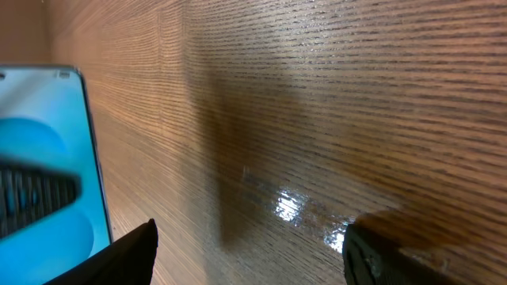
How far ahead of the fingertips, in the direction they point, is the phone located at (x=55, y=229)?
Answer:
Around 29 millimetres.
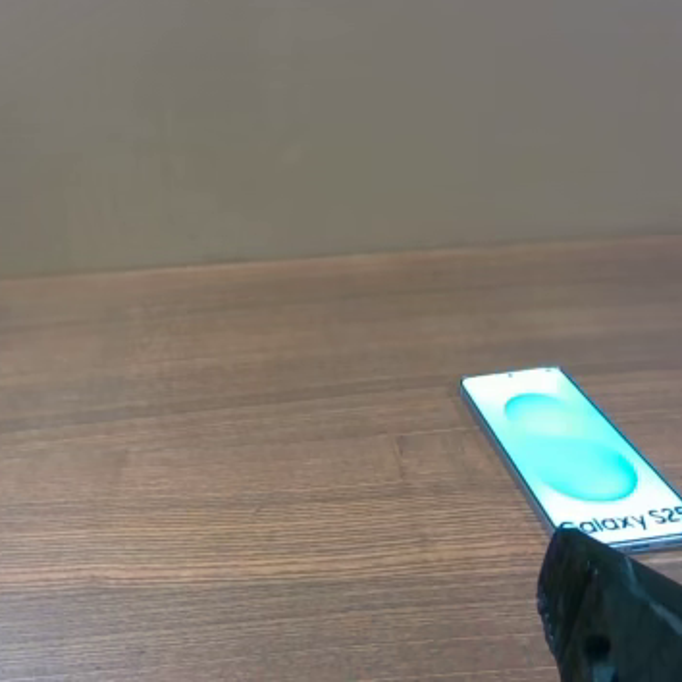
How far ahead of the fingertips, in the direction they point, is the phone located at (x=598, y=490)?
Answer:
Around 181 millimetres.
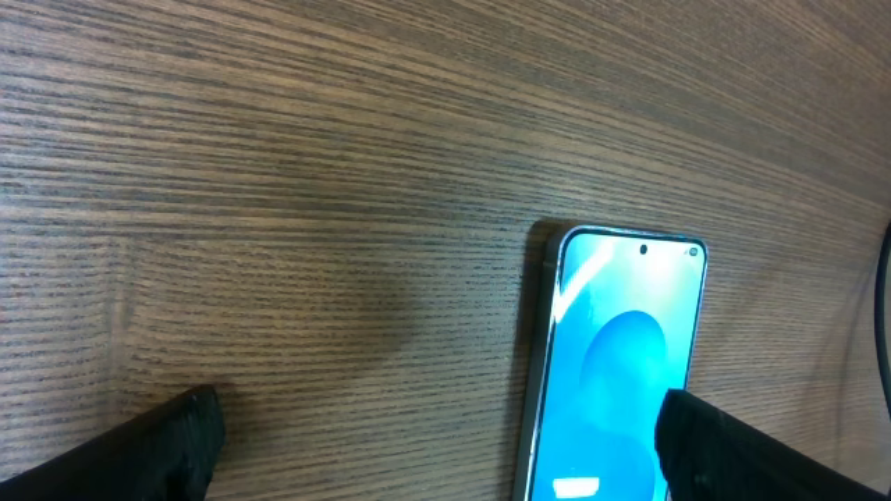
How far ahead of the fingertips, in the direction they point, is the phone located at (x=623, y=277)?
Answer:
Around 57 millimetres.
